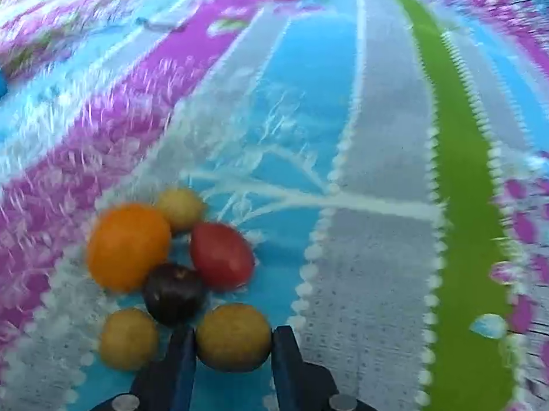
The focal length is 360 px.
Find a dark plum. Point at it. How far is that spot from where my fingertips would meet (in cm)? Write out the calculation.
Where the fingertips would meet: pixel (235, 343), depth ≈ 12.9 cm
Dark plum: pixel (175, 300), depth ≈ 13.7 cm
Ahead = object depth − fingertip depth = 13.7 − 12.9 = 0.8 cm
Right of the fingertips ≈ -2.3 cm
Down from the fingertips ≈ -1.5 cm
Distance = √(ahead² + right² + down²) = √(0.8² + (-2.3)² + (-1.5)²) = 2.9 cm
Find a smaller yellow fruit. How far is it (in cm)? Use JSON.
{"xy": [128, 338], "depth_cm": 12.6}
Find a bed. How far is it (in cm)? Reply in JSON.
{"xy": [380, 265], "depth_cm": 15.3}
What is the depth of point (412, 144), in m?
0.197
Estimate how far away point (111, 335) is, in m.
0.128
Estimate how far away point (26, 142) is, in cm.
22.5
